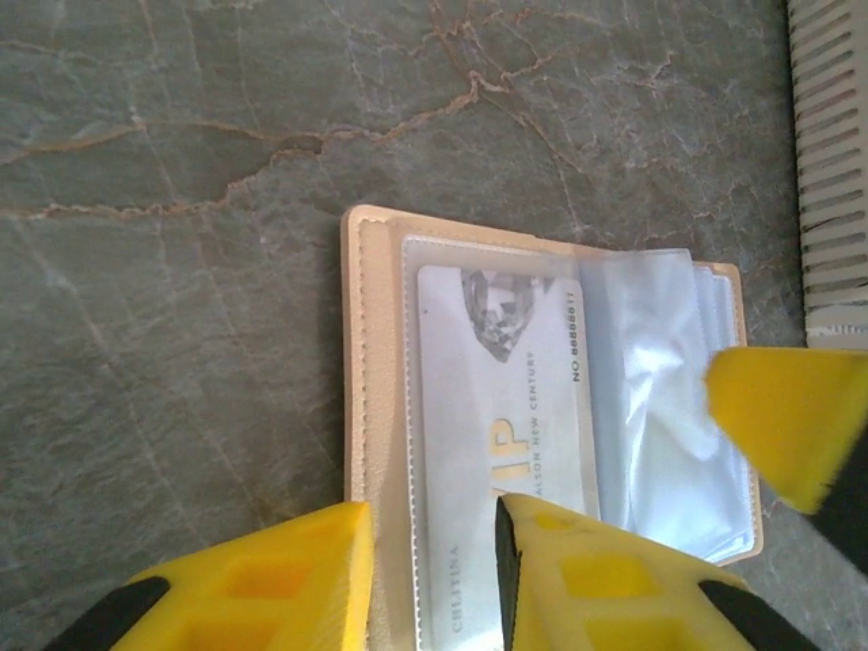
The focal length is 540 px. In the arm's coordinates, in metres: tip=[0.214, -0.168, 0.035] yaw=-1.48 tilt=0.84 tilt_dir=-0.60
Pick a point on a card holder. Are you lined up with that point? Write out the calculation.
Card holder: at (357, 407)
Where the gripper would land, going straight down: (381, 509)
Offset right in the image ≈ -0.006 m
Offset up in the image ≈ 0.021 m
Image right, in the arm's axes = (cos(yaw), sin(yaw)) = (cos(-1.48), sin(-1.48)) = (0.091, -0.996)
Image up, in the arm's axes = (-sin(yaw), cos(yaw)) = (0.996, 0.091)
Move = offset right * image right + offset up * image up = -0.006 * (0.091, -0.996) + 0.021 * (0.996, 0.091) = (0.020, 0.008) m
Goal = tip + move = (0.214, -0.168) + (0.020, 0.008) = (0.234, -0.160) m
Distance to move = sqrt(0.020^2 + 0.008^2) = 0.022 m
Lined up (within 0.02 m)? 0.022 >= 0.02, so no
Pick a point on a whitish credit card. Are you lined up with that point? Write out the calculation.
Whitish credit card: at (495, 393)
Where the gripper would land, going straight down: (381, 509)
Offset right in the image ≈ 0.030 m
Offset up in the image ≈ 0.023 m
Image right, in the arm's axes = (cos(yaw), sin(yaw)) = (cos(-1.48), sin(-1.48)) = (0.091, -0.996)
Image up, in the arm's axes = (-sin(yaw), cos(yaw)) = (0.996, 0.091)
Move = offset right * image right + offset up * image up = 0.030 * (0.091, -0.996) + 0.023 * (0.996, 0.091) = (0.026, -0.028) m
Goal = tip + move = (0.214, -0.168) + (0.026, -0.028) = (0.240, -0.196) m
Distance to move = sqrt(0.026^2 + (-0.028)^2) = 0.038 m
Lined up (within 0.02 m)? 0.038 >= 0.02, so no
